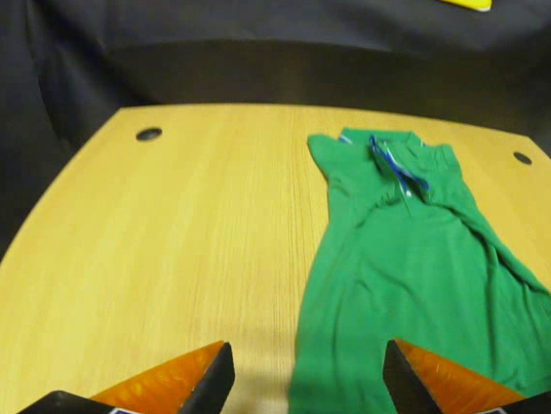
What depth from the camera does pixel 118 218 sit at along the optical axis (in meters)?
0.402

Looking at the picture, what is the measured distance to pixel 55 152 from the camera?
65.1cm

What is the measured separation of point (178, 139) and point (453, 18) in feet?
1.986

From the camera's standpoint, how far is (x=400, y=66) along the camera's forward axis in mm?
541

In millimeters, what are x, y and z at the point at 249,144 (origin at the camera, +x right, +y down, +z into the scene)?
(-48, -123, 535)

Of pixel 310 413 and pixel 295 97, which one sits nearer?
pixel 310 413

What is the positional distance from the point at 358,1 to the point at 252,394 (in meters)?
0.683

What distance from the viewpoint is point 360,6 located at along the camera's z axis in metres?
0.452

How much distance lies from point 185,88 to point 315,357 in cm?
61.9

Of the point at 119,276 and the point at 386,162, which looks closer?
the point at 119,276

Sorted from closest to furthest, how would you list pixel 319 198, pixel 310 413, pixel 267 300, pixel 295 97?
pixel 310 413
pixel 267 300
pixel 319 198
pixel 295 97

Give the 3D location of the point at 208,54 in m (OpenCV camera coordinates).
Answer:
(-0.144, -0.345, 0.547)

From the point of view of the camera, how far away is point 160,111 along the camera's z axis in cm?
63.4

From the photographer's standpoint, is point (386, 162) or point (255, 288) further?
point (386, 162)

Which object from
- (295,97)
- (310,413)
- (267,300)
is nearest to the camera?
(310,413)

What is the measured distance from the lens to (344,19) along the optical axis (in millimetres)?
476

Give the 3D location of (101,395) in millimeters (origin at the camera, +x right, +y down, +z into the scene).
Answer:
(-70, 79, 84)

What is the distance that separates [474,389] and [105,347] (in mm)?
328

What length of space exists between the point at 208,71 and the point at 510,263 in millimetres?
658

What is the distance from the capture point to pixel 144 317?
0.962 feet

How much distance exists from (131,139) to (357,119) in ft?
1.518

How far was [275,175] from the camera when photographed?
47.3 cm

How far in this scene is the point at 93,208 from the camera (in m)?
0.415
